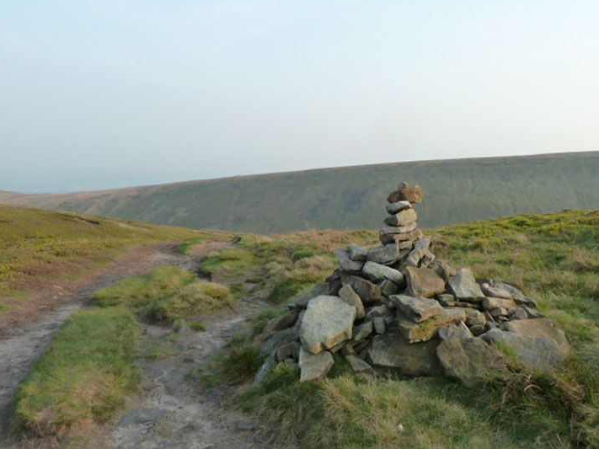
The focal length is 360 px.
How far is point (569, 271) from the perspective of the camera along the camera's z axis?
12.3 meters

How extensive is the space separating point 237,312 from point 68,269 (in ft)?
39.1

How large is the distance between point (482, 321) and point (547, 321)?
1380 mm

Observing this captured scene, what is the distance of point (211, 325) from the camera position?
41.3 feet

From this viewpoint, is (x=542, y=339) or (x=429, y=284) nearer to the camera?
(x=542, y=339)

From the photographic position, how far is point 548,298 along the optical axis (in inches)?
398

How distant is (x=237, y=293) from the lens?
16.9 m

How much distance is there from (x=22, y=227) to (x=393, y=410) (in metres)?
40.5

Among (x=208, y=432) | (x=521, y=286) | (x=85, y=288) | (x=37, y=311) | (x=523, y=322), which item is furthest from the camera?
(x=85, y=288)

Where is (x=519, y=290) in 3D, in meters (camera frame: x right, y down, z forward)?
(6.17, 1.86, 10.23)

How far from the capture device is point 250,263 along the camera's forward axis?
24.5m

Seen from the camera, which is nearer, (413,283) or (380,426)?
(380,426)

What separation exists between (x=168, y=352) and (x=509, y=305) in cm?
913

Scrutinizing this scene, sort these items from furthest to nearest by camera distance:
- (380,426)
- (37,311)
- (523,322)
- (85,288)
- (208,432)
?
(85,288)
(37,311)
(523,322)
(208,432)
(380,426)

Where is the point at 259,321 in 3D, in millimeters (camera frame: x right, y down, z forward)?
(-1337, 3215, 11891)

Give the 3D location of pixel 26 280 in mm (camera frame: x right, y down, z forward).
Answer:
(-12590, 2586, 16482)

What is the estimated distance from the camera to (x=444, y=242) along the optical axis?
1939cm

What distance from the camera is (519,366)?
6.45m

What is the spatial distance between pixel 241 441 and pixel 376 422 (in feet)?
7.90

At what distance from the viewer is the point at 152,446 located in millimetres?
6129

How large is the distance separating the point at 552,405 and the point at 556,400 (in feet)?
0.35

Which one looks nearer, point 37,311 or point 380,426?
point 380,426

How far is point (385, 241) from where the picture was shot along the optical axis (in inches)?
401
